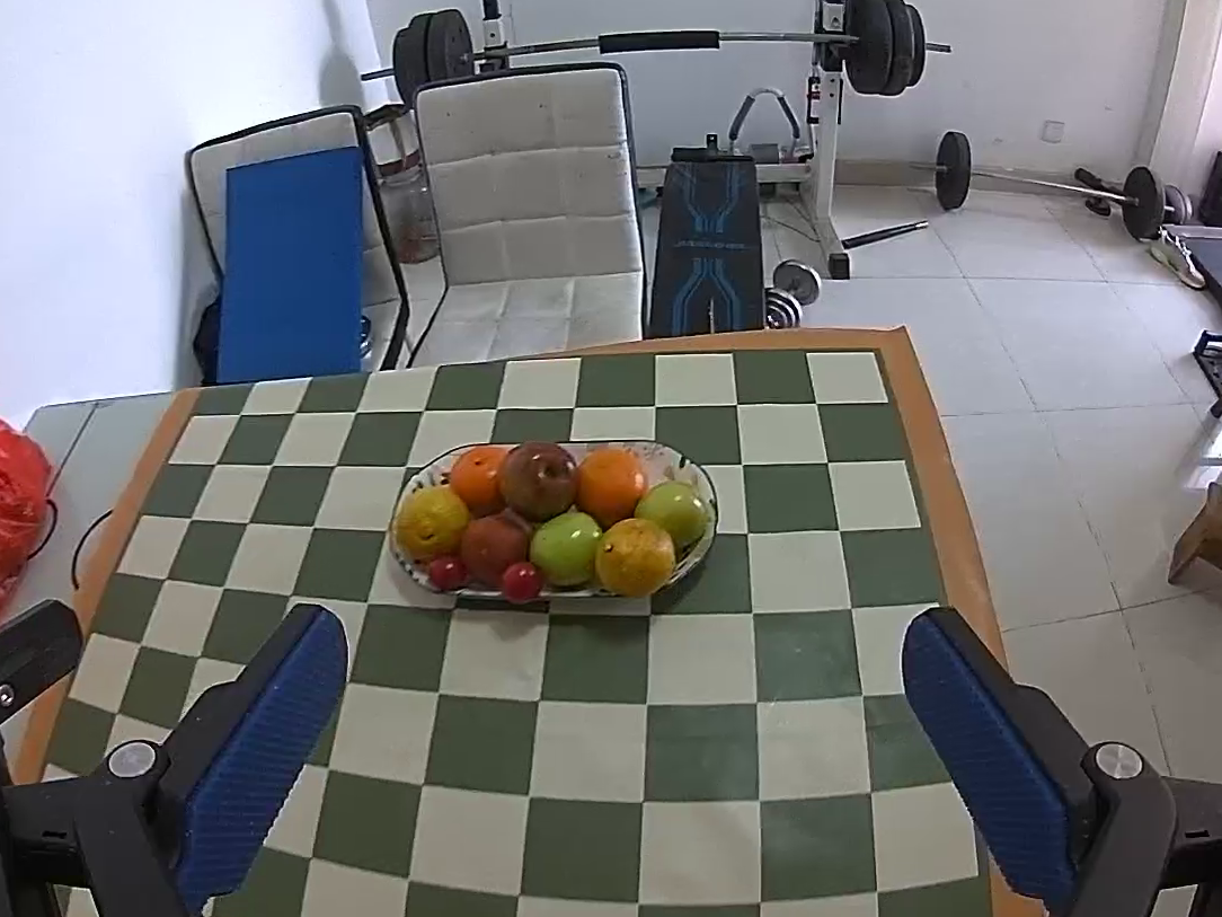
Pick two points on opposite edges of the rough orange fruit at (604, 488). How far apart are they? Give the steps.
True size ~ 5.5 cm
Edges: (577, 487), (645, 490)
Size in the image = sqrt((645 - 577)**2 + (490 - 487)**2) = 68 px
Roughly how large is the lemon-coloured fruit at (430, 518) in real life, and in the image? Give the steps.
True size ~ 5.5 cm
Edges: (423, 489), (439, 555)
Size in the image = sqrt((439 - 423)**2 + (555 - 489)**2) = 68 px
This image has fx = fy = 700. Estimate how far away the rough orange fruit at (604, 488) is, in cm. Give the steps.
Distance from the camera = focal length * true size / size in the image = 700 * 5.5 / 68 = 56.6 cm
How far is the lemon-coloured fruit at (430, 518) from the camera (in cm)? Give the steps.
Distance from the camera = focal length * true size / size in the image = 700 * 5.5 / 68 = 56.6 cm
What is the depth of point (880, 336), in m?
0.72
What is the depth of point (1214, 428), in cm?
145.8
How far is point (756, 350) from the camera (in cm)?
72.3
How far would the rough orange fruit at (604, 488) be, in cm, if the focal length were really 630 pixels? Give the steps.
Distance from the camera = focal length * true size / size in the image = 630 * 5.5 / 68 = 51.0 cm
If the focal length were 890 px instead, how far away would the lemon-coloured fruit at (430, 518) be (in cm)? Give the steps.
Distance from the camera = focal length * true size / size in the image = 890 * 5.5 / 68 = 72.0 cm
